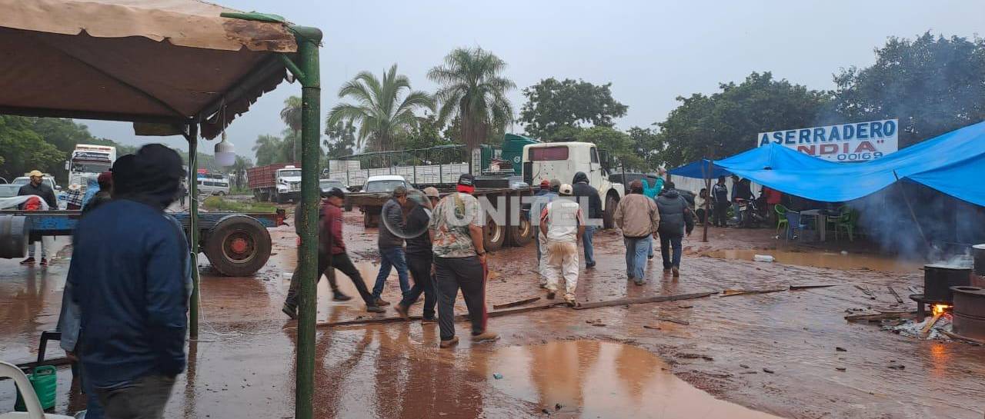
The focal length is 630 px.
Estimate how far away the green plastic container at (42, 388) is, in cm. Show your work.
Endpoints: (44, 364), (44, 411)
Actual size: about 28.1 cm
Size in pixels = 411 - 364 = 47 px
Depth = focal length * actual size / size in pixels = 630 * 28.1 / 47 = 376.7 cm
